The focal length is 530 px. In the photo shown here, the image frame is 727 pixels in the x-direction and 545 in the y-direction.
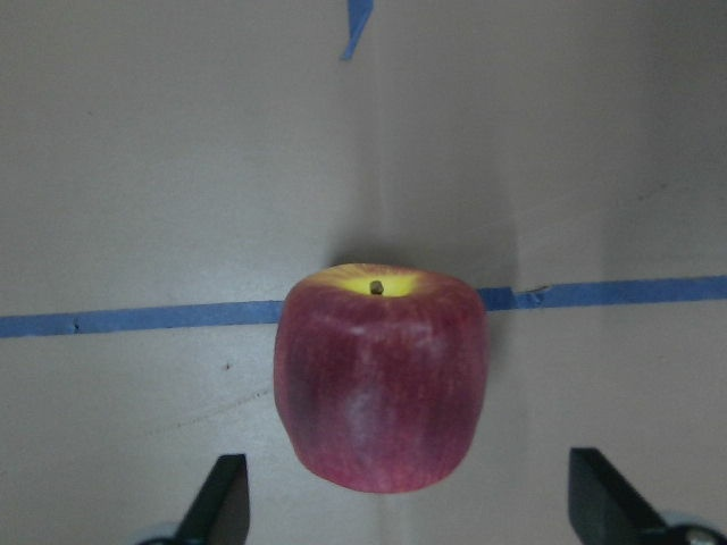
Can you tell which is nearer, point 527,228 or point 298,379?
point 298,379

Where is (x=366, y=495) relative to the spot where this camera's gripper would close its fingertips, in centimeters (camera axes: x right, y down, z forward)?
(-1.2, 4.0, 7.2)

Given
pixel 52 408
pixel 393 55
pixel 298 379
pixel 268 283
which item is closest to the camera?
pixel 298 379

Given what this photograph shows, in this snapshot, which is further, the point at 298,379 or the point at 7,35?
the point at 7,35

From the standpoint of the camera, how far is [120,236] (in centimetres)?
21.6

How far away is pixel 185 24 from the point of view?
0.645 ft

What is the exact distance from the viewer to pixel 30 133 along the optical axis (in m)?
0.211

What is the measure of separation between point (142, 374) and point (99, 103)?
0.113 meters

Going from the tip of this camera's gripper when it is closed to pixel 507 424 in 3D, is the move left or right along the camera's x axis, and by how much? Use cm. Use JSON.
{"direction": "right", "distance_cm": 4.7}

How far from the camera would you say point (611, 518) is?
0.119 m

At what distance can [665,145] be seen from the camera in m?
0.191

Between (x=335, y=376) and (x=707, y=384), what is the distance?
0.514 feet

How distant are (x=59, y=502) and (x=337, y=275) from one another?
0.186 metres

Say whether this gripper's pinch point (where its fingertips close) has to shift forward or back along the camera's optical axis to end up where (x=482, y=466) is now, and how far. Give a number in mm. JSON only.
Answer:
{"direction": "forward", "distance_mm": 63}

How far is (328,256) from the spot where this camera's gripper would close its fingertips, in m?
0.086

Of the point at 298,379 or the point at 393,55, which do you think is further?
the point at 393,55

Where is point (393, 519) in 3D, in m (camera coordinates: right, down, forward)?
(0.012, 0.109, 0.233)

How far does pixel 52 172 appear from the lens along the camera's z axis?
0.213m

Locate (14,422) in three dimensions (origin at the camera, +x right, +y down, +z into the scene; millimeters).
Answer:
(-161, 69, 240)

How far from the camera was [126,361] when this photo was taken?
228 mm

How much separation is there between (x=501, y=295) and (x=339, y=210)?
7.2 centimetres

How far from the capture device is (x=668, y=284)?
20.1 centimetres

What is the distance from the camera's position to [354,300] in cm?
15.4

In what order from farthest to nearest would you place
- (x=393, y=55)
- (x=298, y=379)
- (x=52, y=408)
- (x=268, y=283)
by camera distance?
(x=52, y=408) > (x=268, y=283) > (x=393, y=55) > (x=298, y=379)

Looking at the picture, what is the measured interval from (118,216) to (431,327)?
141 mm

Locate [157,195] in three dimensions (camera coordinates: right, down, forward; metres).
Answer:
(-0.083, -0.031, 0.211)

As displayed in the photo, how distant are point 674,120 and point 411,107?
9.4 cm
